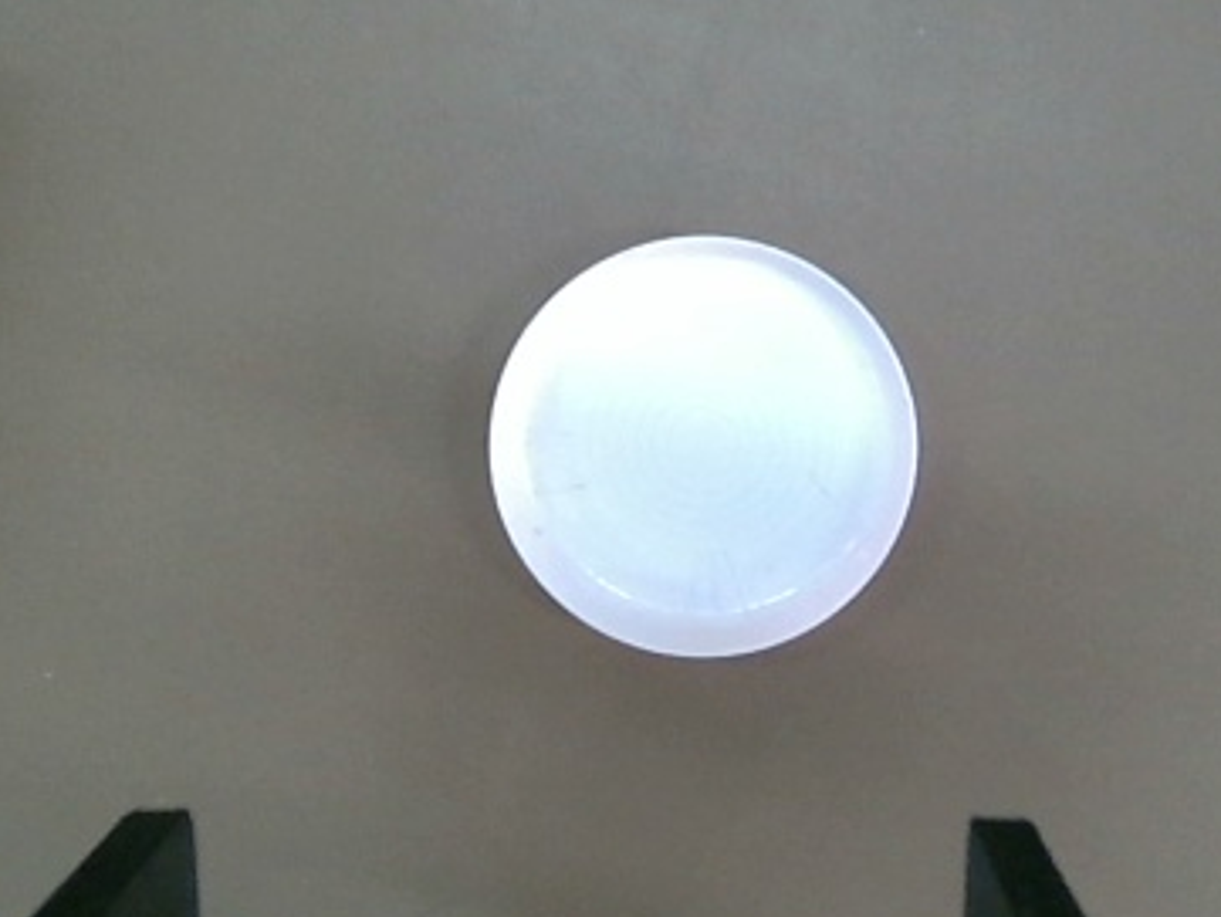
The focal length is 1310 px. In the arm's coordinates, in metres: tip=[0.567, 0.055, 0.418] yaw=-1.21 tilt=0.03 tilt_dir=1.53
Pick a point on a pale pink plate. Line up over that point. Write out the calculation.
Pale pink plate: pixel (705, 448)
Spot straight below the gripper: (671, 411)
Gap right in the image ≈ 0.015 m
Gap up in the image ≈ -0.017 m
Image right, in the arm's axes = (cos(yaw), sin(yaw)) = (cos(-1.21), sin(-1.21)) = (0.353, -0.936)
Image up, in the arm's axes = (-sin(yaw), cos(yaw)) = (0.936, 0.353)
Move = gap right · image right + gap up · image up = 0.015 · (0.353, -0.936) + (-0.017) · (0.936, 0.353) = (-0.011, -0.020) m
New position = tip + move = (0.567, 0.055) + (-0.011, -0.020) = (0.556, 0.035) m
Distance to move = √((-0.011)² + (-0.020)²) = 0.023 m
Lined up already (within 0.02 m)? 0.023 ≥ 0.02, so no
